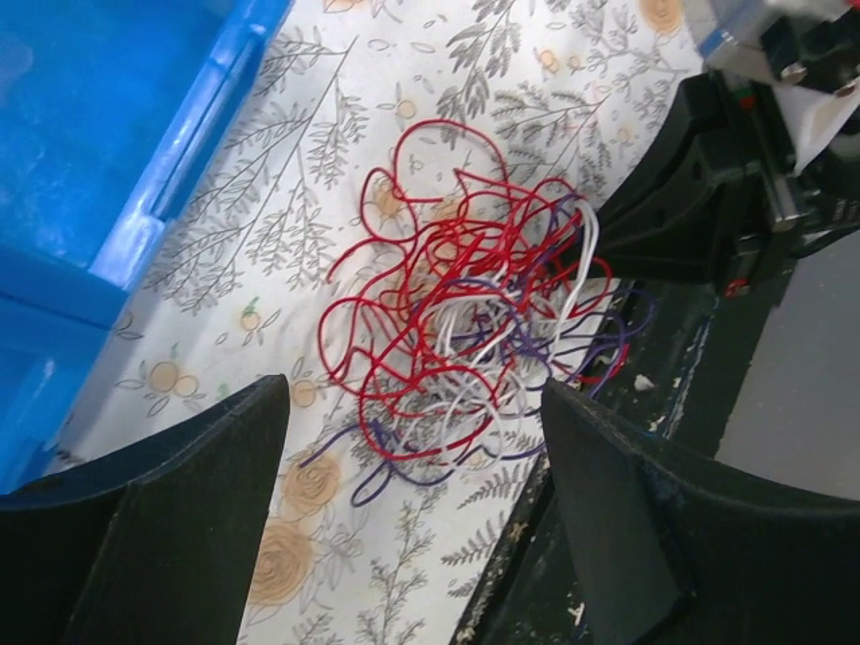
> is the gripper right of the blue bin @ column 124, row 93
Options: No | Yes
Yes
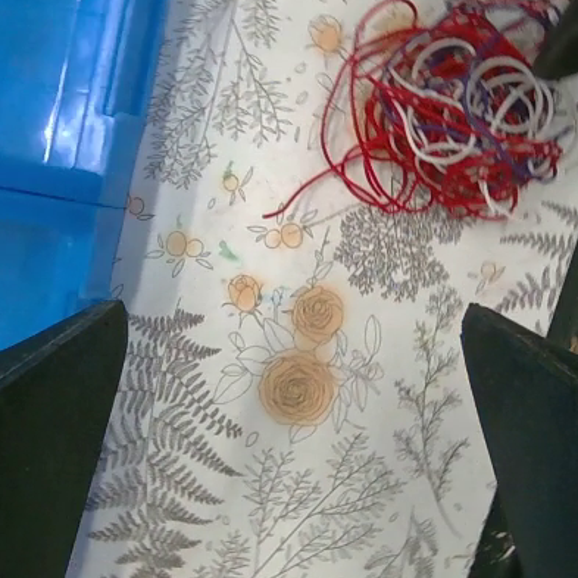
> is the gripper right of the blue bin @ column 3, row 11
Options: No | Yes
Yes
